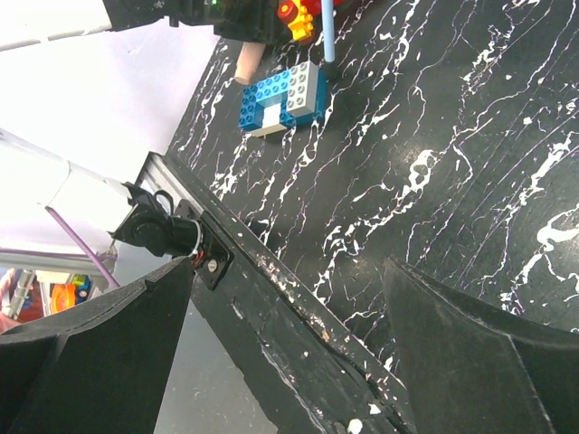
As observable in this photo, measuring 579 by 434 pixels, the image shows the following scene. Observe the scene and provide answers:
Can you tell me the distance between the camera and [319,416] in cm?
37.9

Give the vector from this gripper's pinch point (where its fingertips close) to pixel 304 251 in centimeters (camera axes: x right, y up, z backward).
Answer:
(1.9, -1.9, -29.1)

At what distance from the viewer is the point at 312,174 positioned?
458 mm

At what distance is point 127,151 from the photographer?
2.531 feet

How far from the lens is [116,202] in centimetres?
46.7

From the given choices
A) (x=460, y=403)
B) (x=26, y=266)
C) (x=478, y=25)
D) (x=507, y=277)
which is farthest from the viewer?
(x=26, y=266)

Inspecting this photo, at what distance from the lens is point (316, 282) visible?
41.8 cm

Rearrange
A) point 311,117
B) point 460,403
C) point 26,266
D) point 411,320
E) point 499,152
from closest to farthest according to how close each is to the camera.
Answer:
point 460,403, point 411,320, point 499,152, point 311,117, point 26,266

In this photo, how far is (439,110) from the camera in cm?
35.9

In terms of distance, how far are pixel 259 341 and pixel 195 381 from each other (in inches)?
5.91

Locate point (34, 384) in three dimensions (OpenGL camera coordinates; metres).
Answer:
(-0.043, -0.027, -0.059)

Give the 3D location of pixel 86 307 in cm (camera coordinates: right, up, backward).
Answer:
(-5.2, -2.2, -9.0)

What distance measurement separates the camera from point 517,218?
0.958 ft

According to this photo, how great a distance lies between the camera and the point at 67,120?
67.7 centimetres

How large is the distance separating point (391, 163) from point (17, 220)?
2.408 feet

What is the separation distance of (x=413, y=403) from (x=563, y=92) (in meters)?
0.303

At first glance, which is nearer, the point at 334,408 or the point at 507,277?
the point at 507,277

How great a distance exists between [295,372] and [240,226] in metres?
0.226

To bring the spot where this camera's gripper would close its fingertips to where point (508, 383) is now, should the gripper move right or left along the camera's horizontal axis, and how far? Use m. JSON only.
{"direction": "right", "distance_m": 0.042}

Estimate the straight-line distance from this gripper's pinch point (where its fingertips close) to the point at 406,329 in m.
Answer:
0.053

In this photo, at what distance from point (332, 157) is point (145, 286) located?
1.186 ft

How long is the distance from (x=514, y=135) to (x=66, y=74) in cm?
71.2

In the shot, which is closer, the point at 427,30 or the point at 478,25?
the point at 478,25

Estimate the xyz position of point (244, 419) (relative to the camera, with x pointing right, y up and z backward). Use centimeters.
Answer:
(-5.8, -25.3, -44.8)

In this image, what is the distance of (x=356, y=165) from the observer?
414mm

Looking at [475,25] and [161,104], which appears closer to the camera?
[475,25]

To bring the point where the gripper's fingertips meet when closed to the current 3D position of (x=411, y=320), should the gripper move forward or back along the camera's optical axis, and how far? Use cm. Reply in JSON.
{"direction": "back", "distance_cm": 3.4}
